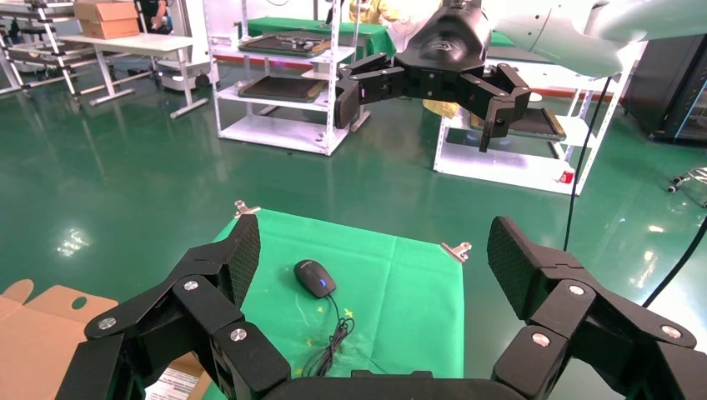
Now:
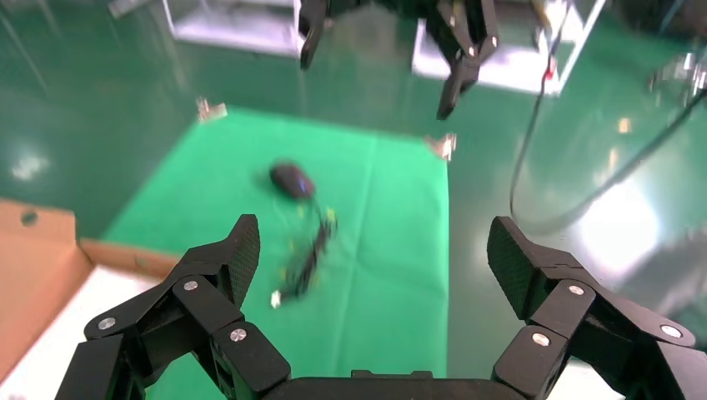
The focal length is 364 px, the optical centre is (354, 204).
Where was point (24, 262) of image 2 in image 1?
[62, 344]
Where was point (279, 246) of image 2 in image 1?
[298, 342]
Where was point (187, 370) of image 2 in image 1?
out of view
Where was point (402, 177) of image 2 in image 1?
[419, 278]
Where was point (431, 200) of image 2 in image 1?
[447, 302]
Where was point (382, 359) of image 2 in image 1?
out of view
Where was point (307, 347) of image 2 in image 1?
out of view
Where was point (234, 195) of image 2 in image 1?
[259, 288]
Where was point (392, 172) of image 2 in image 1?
[409, 272]
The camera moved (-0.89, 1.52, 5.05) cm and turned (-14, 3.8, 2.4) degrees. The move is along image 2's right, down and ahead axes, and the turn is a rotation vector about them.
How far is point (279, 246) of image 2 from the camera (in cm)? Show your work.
Match in image 1: (298, 342)
Lens distortion: small
With the camera's turn undone = (298, 342) rotated by (14, -3.8, -2.4) degrees = (281, 251)
Disparity in y = 251 − 246 = 5 px, too small to triangulate
Estimated depth ≈ 60.5 cm
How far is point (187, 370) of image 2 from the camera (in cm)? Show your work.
Match in image 1: out of view, so can't triangulate
Estimated depth ≈ 47.0 cm
